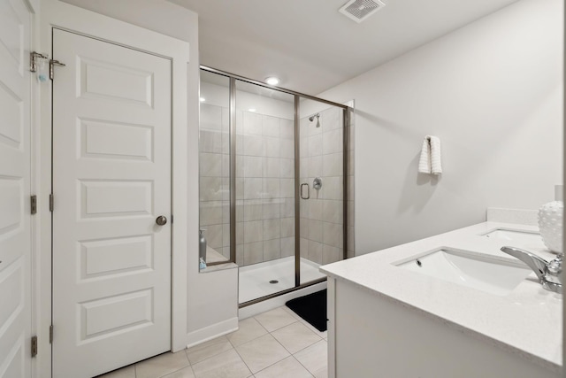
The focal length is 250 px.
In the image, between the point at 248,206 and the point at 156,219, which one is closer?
the point at 156,219

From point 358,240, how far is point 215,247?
1.70 metres

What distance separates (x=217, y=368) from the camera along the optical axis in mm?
1557

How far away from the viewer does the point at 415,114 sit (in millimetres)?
2428

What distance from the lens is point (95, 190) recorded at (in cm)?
146

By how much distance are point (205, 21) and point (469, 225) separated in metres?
2.76

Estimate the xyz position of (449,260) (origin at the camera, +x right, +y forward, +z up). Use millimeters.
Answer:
(788, 1166, -339)

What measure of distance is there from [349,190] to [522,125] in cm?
167

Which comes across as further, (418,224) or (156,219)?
(418,224)

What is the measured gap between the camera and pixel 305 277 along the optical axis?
9.49 feet

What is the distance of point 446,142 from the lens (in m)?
2.20

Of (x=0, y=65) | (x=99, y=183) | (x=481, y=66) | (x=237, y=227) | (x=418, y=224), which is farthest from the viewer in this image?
(x=237, y=227)

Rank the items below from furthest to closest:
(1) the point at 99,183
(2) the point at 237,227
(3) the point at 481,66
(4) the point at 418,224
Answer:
(2) the point at 237,227, (4) the point at 418,224, (3) the point at 481,66, (1) the point at 99,183

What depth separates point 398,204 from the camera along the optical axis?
258 centimetres

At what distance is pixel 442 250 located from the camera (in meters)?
1.19

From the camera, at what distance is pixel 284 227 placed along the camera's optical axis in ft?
10.6

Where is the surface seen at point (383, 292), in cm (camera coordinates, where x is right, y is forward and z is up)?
(29, 72, -30)

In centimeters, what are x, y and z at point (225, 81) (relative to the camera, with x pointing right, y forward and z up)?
(-53, 225, 98)

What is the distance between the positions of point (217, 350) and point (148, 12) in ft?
7.76

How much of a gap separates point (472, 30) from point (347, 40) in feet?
3.28

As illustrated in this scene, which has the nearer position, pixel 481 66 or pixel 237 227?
pixel 481 66

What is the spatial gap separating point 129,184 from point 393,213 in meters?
2.42

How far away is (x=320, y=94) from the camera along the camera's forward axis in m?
3.55
